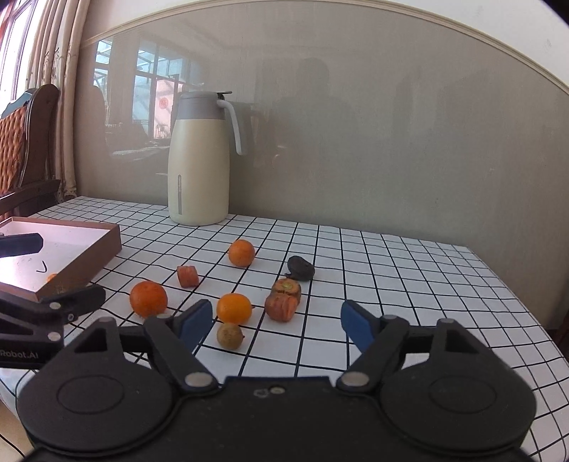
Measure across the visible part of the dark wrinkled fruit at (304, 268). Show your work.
Actual span ≈ 3.7 cm
Edges: (287, 267), (314, 269)
Span in the image = √((314 - 287)² + (269 - 267)²) = 27 px
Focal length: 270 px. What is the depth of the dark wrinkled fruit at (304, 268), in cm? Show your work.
Distance from the camera = focal length × actual span / span in the image = 270 × 3.7 / 27 = 37.0 cm
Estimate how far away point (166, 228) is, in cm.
50.6
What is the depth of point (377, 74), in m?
0.470
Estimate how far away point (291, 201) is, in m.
0.609
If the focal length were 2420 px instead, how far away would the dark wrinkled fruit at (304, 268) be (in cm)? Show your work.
Distance from the camera = focal length × actual span / span in the image = 2420 × 3.7 / 27 = 331.6 cm
